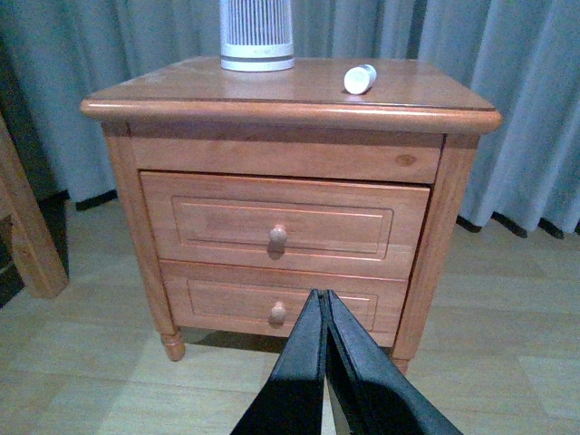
1. distance gripper fingertips→the nightstand at pixel (290, 113)?
My estimate: 333 mm.
